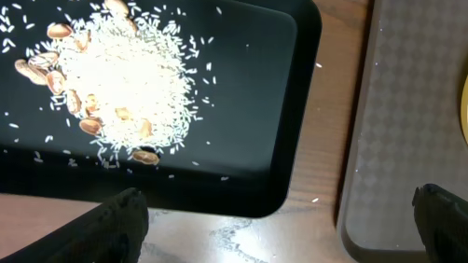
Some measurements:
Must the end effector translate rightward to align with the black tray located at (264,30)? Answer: no
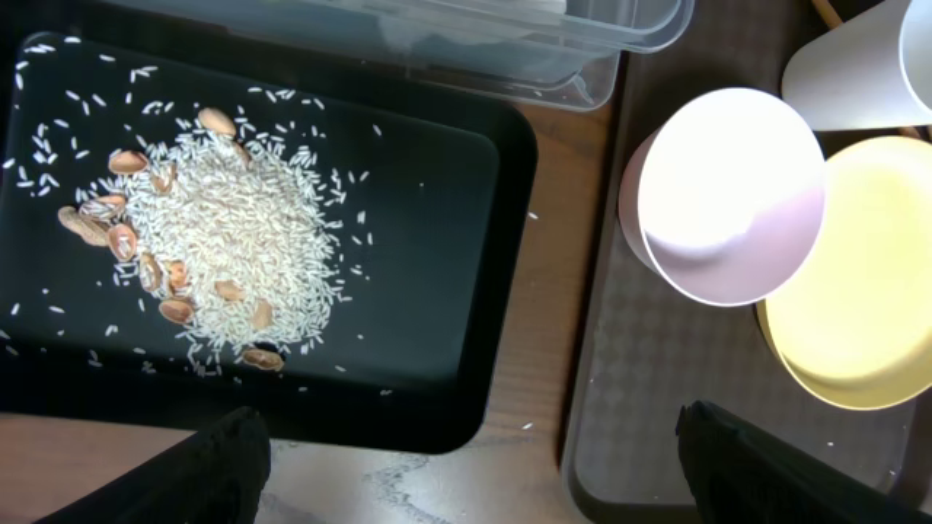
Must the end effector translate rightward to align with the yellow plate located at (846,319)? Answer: yes
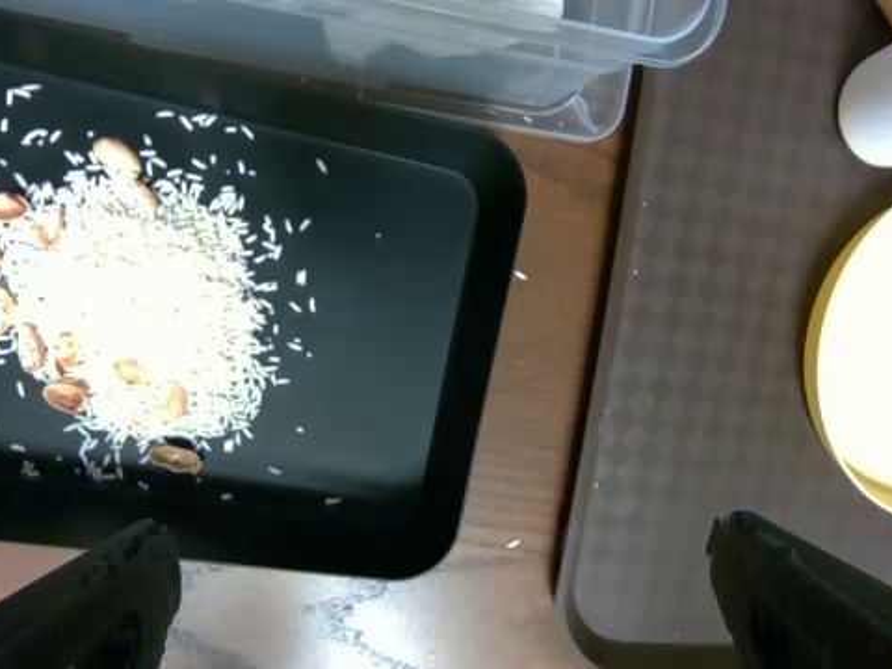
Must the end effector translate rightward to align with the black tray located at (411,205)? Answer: no
